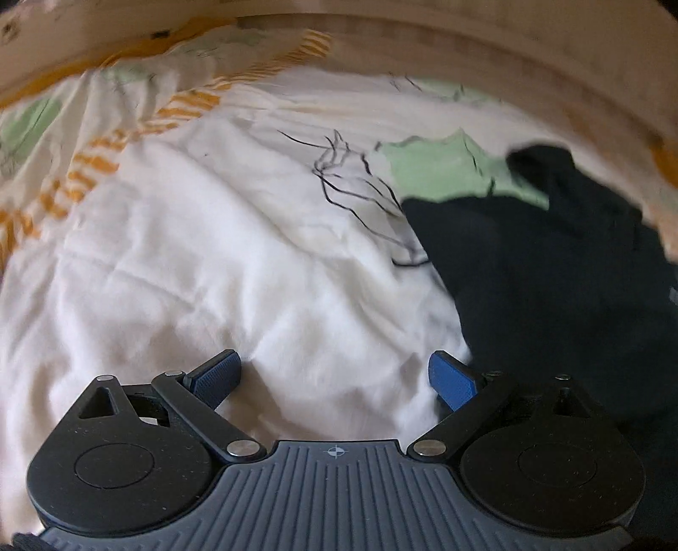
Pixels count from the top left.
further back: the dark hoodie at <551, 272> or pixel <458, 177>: Pixel <458, 177>
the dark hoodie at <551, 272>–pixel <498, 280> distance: 2.2 in
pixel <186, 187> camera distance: 8.3 in
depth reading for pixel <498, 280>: 5.7 in
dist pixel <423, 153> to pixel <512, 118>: 11.8 in
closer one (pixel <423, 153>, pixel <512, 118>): Pixel <423, 153>
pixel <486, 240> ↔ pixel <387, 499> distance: 6.5 in
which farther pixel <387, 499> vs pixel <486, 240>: Pixel <486, 240>
